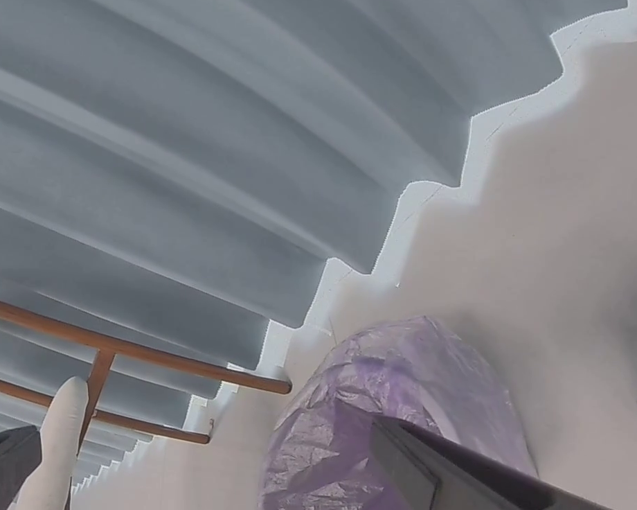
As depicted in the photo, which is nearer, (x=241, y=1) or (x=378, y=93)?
(x=241, y=1)

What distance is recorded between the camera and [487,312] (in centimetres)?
49.6

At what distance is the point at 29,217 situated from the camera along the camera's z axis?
0.429 m

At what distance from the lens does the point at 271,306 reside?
692mm

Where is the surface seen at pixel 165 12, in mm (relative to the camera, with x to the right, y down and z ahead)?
(-177, -317, 376)

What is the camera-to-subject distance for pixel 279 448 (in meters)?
0.343

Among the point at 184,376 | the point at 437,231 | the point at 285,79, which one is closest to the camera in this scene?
the point at 285,79

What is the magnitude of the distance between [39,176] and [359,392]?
20.85 inches

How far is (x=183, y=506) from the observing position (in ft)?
2.629

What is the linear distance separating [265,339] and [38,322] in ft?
1.654

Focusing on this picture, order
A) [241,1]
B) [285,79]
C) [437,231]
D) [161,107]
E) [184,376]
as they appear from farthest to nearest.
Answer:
[184,376], [437,231], [285,79], [161,107], [241,1]

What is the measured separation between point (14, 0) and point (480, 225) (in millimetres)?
728

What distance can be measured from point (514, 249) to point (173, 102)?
19.99 inches

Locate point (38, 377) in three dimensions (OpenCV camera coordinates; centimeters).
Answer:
(-70.0, 32.7, 70.1)

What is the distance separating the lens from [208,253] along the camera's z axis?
605 mm

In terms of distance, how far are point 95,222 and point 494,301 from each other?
603 millimetres

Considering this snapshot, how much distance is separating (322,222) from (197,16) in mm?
350

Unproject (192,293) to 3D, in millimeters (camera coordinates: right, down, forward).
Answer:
(-259, 81, 708)

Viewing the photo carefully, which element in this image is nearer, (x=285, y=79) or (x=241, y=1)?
(x=241, y=1)

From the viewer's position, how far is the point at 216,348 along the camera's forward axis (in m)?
0.750

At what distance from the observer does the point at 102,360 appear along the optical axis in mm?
504
